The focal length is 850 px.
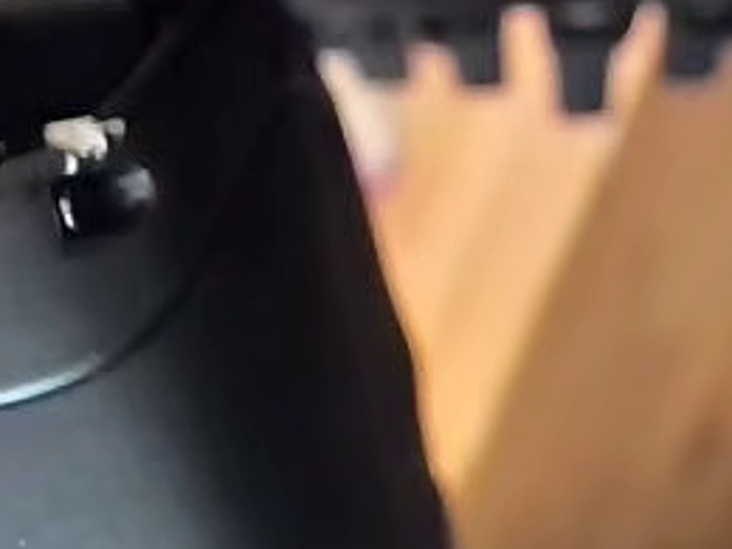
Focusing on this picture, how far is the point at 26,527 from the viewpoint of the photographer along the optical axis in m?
0.06

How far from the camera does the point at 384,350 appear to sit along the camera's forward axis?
0.08 m

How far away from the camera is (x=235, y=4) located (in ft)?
0.21

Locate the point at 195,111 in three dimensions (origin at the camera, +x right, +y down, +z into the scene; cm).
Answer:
(-1.2, -1.1, 5.9)

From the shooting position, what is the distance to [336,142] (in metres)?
0.07

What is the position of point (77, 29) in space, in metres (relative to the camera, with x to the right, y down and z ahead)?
(-0.020, -0.017, 0.059)

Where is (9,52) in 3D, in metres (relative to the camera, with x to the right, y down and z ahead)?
(-0.025, -0.016, 0.060)

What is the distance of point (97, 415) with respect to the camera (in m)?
0.06

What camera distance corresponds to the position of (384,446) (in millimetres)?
75

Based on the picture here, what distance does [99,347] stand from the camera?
58mm

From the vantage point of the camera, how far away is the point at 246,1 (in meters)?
0.06

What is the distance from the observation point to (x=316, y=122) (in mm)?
69
